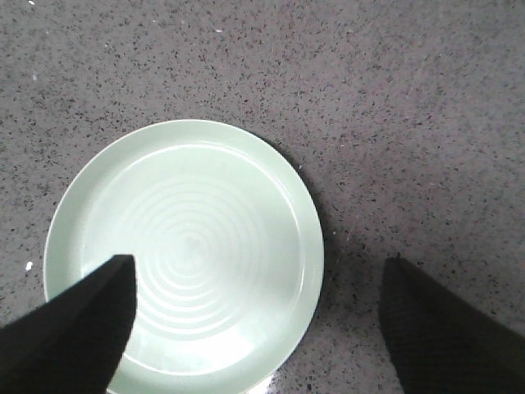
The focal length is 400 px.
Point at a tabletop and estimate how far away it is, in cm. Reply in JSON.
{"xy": [410, 98], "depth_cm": 30.5}
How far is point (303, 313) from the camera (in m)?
0.26
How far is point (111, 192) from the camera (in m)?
0.30
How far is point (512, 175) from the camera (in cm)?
28.8
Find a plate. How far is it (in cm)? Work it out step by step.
Location: (197, 222)
Edge pixels: (43, 256), (324, 256)
Apparent size = 324 − 43 = 281 px
Physical size ≈ 18.6 cm
Depth = focal length × physical size / apparent size = 400 × 18.6 / 281 = 26.5 cm
